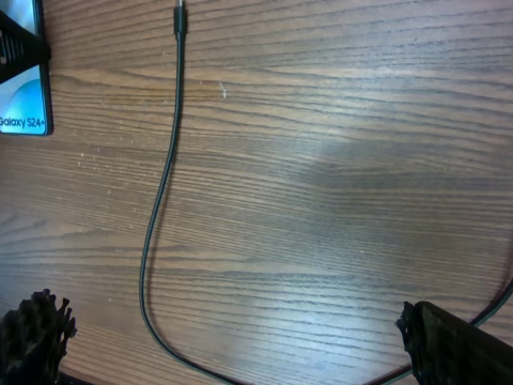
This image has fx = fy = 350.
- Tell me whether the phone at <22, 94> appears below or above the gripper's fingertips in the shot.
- Above.
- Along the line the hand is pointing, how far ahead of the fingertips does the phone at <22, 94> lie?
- About 29.3 centimeters.
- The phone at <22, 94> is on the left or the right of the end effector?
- Left.
